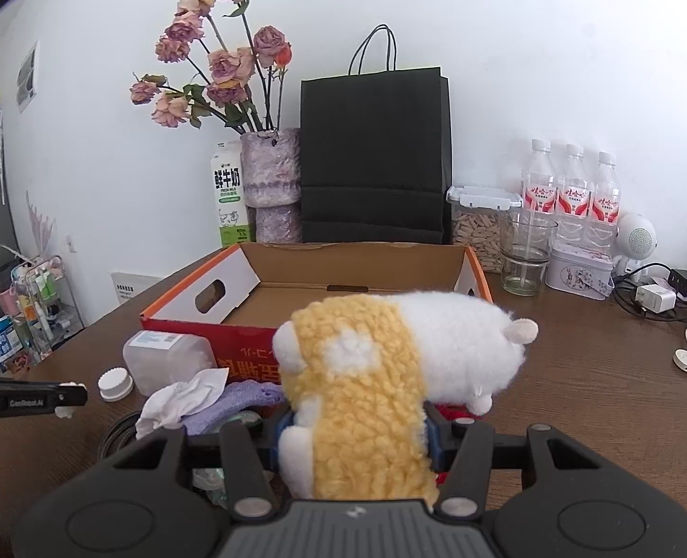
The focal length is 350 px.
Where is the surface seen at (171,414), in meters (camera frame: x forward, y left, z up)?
(0.210, 0.121, -0.090)

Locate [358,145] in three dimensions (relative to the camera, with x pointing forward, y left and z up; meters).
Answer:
(0.554, -0.024, 0.223)

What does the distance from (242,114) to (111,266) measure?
96.9 cm

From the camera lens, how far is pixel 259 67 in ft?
1.668

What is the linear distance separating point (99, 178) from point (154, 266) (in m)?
0.436

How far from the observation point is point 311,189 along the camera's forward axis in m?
0.617

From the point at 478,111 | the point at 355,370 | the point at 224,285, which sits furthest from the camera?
the point at 478,111

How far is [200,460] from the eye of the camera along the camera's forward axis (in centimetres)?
8.1

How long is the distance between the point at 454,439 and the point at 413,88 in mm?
522

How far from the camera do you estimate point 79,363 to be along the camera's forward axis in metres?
0.362

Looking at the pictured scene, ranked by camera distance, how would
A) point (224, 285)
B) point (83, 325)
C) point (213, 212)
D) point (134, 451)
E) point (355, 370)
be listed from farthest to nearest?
point (83, 325)
point (213, 212)
point (224, 285)
point (355, 370)
point (134, 451)

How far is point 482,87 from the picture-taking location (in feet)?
1.733

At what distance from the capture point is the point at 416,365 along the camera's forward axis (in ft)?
0.391

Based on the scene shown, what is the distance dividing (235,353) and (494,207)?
42.0cm

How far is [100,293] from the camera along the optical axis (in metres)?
1.310

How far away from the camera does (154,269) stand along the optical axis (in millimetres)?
1071

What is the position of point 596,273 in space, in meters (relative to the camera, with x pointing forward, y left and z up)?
(0.431, -0.381, 0.021)

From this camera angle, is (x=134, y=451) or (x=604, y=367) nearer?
(x=134, y=451)

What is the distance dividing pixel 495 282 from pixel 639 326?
0.239 meters

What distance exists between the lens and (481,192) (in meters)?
0.531

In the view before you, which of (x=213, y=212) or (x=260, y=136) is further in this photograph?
(x=213, y=212)

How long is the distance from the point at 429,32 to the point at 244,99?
0.355 m

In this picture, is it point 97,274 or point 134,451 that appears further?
point 97,274
